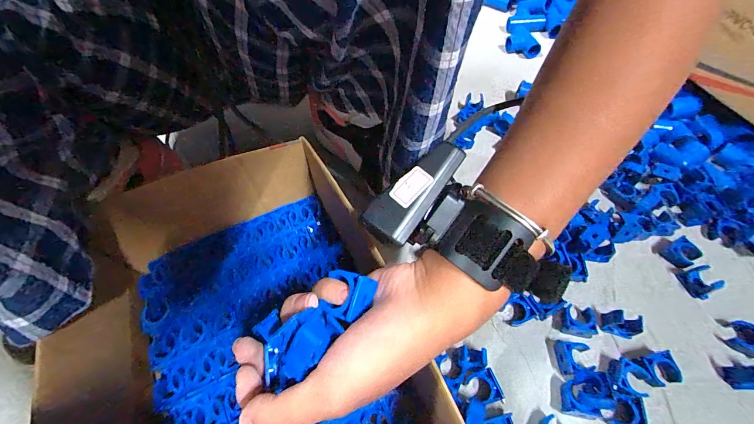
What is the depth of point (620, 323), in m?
0.306
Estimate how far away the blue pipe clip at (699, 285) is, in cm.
33.3
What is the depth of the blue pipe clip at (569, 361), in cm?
30.5
